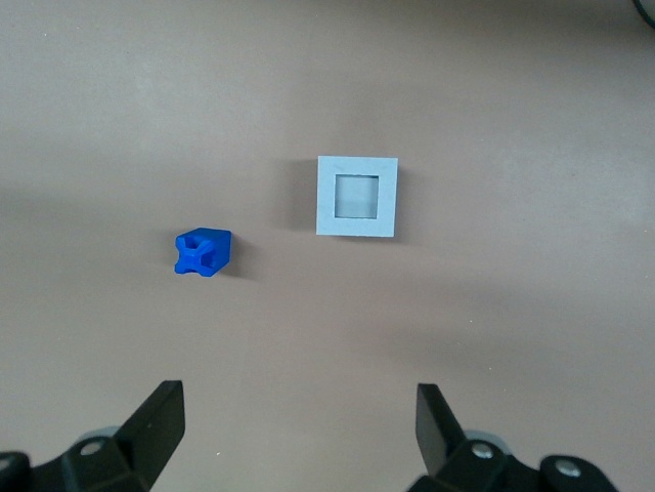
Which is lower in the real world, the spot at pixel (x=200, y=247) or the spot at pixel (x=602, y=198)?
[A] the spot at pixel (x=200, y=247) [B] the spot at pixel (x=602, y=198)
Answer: B
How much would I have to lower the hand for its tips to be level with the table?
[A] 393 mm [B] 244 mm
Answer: A
